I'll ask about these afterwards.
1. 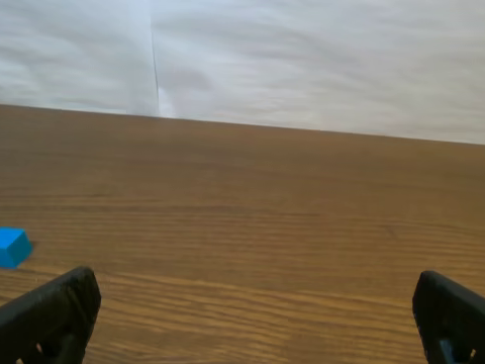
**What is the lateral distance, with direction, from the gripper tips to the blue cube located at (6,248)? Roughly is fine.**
To be in line with the blue cube located at (6,248), the fingertips should slide 23 cm left.

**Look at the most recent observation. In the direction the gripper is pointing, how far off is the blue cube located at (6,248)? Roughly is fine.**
Counting only the direction the gripper points, the blue cube located at (6,248) is ahead of the jaw tips by 16 cm.

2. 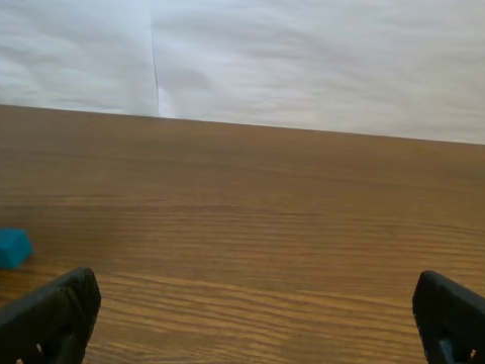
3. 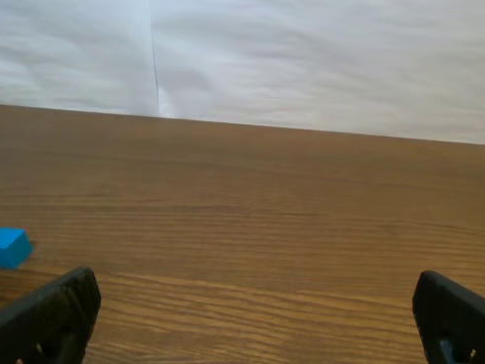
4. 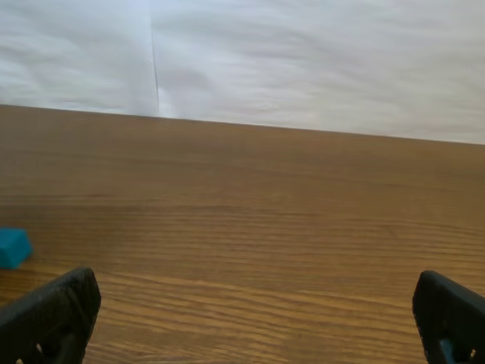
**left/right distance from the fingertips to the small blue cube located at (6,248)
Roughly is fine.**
The horizontal offset in the image from the tool tip to the small blue cube located at (6,248) is 23 cm left.

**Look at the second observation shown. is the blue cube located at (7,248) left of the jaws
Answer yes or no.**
yes

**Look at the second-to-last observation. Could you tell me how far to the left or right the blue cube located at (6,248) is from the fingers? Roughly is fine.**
The TCP must translate sideways to align with the blue cube located at (6,248), by 23 cm left.

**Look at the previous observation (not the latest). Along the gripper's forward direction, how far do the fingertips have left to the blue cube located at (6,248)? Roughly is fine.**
The forward offset of the blue cube located at (6,248) from the gripper's fingertips along the gripper's axis is 16 cm.

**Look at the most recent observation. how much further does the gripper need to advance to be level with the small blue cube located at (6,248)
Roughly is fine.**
The forward offset of the small blue cube located at (6,248) from the gripper's fingertips along the gripper's axis is 16 cm.

